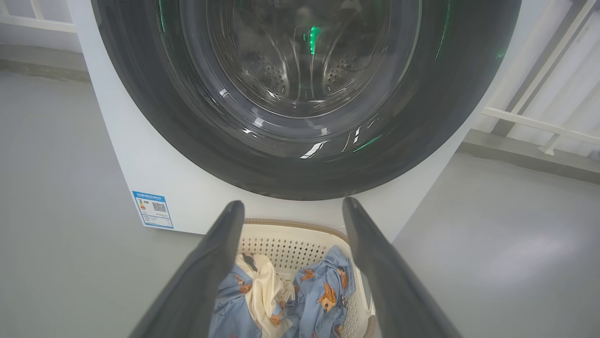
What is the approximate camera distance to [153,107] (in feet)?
1.070

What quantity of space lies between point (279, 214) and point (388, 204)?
23.0 cm

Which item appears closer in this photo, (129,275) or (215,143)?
(215,143)

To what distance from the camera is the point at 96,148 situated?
768 mm

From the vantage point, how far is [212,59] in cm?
33.6

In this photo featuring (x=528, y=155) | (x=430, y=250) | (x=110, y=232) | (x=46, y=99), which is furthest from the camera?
(x=528, y=155)

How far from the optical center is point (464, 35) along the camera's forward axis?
0.837ft

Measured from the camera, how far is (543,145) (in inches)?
54.36

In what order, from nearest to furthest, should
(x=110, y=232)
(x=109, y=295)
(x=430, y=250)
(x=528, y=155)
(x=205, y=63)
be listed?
(x=205, y=63), (x=109, y=295), (x=110, y=232), (x=430, y=250), (x=528, y=155)

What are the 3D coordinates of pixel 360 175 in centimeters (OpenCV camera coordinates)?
(9.5, -1.0, 37.0)

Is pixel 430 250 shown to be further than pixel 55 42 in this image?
No

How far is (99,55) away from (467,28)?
475 millimetres

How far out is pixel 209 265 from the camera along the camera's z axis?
7.2 centimetres

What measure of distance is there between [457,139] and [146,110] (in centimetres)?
49.2

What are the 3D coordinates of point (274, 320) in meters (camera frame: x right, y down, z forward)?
(-0.044, 0.229, 0.379)

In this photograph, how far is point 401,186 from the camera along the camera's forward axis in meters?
0.443

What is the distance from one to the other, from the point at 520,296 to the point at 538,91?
4.003 feet

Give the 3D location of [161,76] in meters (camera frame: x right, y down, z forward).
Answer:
(-0.190, -0.144, 0.308)

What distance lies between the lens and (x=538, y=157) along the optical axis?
128.9cm

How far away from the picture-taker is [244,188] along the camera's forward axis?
15.85 inches

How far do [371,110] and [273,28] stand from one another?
0.615ft

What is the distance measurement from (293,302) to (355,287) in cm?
12.1

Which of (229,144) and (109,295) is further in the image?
(109,295)
